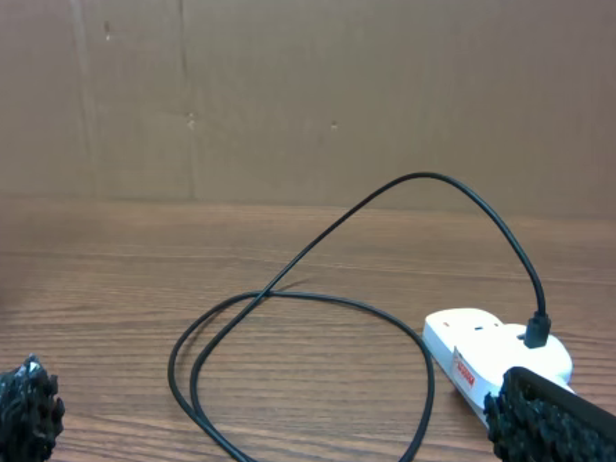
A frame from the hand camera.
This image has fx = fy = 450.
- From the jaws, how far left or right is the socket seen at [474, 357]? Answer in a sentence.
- Measured sideways from the fingers, the position of the socket seen at [474, 357] is 12.2 cm to the right.
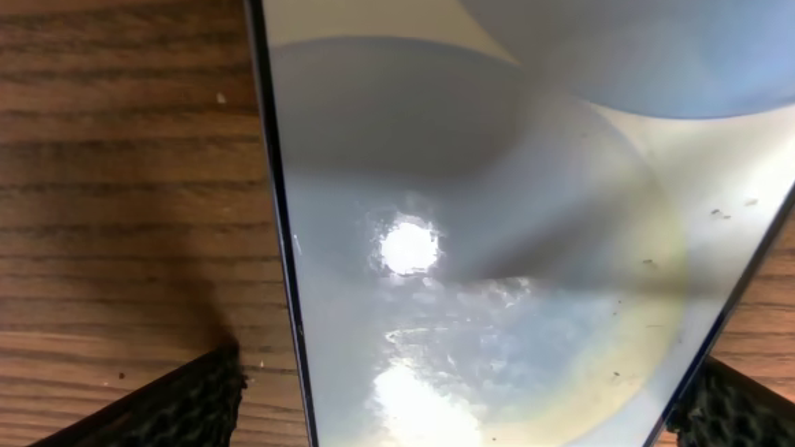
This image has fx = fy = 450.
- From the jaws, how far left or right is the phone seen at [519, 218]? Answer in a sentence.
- Measured sideways from the fingers, the position of the phone seen at [519, 218] is 1.4 cm to the right.
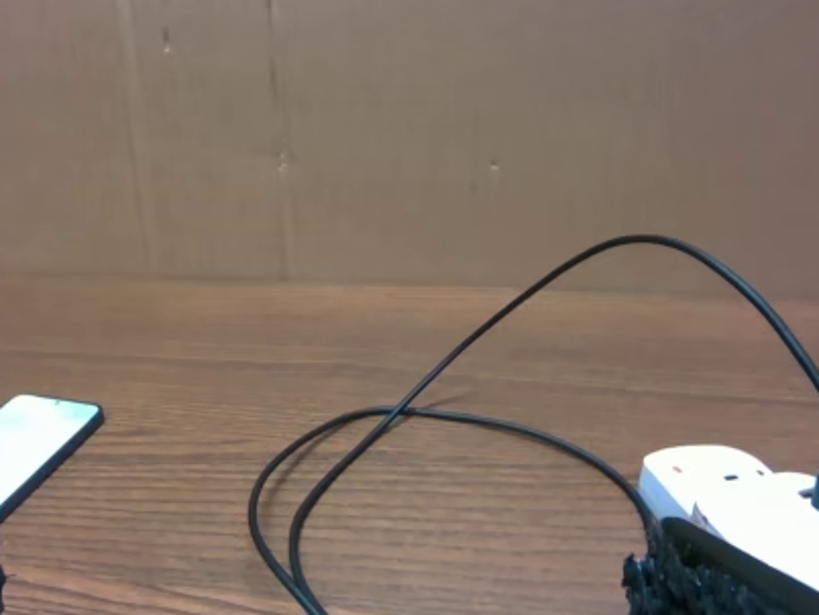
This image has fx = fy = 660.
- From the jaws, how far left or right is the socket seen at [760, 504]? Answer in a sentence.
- Measured sideways from the fingers, the position of the socket seen at [760, 504] is 18.2 cm to the right.
